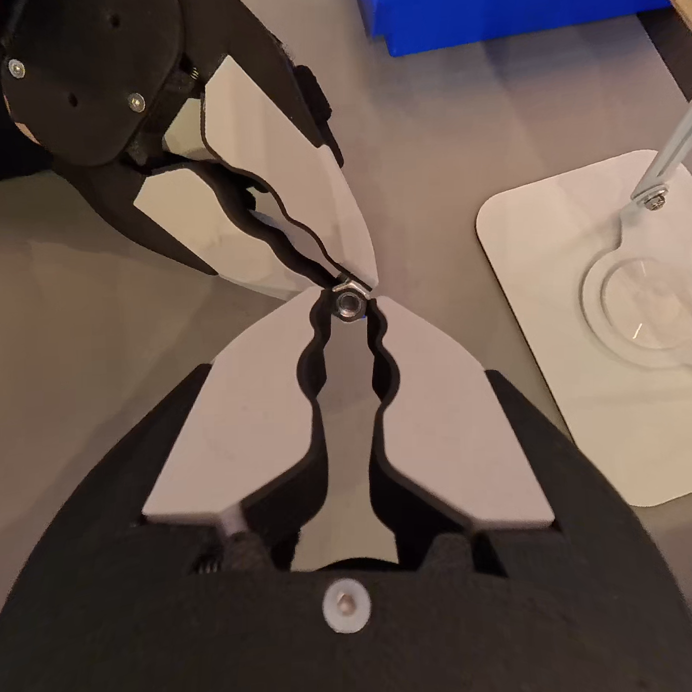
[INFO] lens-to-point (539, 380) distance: 27 cm
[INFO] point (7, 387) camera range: 28 cm
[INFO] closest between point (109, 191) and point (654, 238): point (109, 191)
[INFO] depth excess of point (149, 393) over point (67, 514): 21 cm
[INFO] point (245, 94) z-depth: 13 cm
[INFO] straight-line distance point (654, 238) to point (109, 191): 34 cm
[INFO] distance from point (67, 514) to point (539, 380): 27 cm
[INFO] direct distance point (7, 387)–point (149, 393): 10 cm
